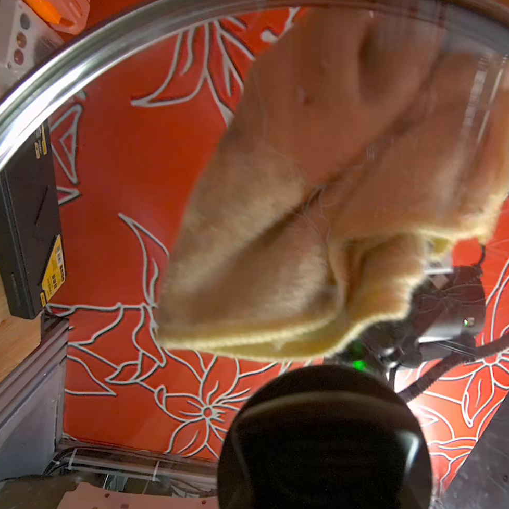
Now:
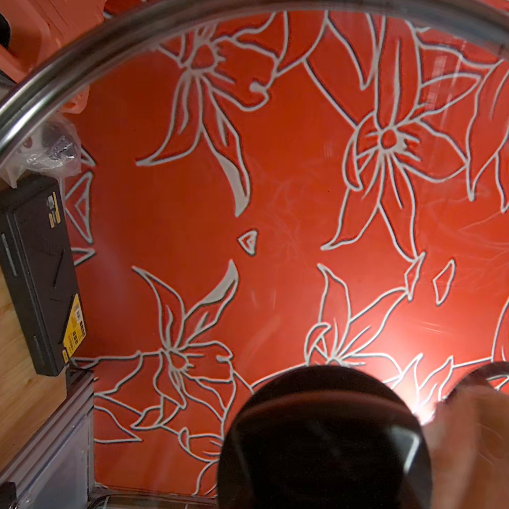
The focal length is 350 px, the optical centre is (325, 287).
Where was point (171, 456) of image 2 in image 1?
[145, 413]
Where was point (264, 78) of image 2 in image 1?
[277, 28]
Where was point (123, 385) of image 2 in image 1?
[100, 336]
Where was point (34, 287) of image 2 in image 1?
[15, 221]
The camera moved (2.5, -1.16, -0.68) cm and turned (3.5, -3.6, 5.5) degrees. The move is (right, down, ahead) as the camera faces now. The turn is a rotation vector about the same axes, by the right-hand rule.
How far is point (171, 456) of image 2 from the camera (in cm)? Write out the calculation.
In image 1: (145, 413)
Lens distortion: small, but non-square pixels can throw off triangulation
Depth by eye ≈ 73.9 cm
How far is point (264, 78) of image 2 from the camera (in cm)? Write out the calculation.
In image 1: (277, 28)
Lens distortion: small, but non-square pixels can throw off triangulation
Depth by eye ≈ 53.2 cm
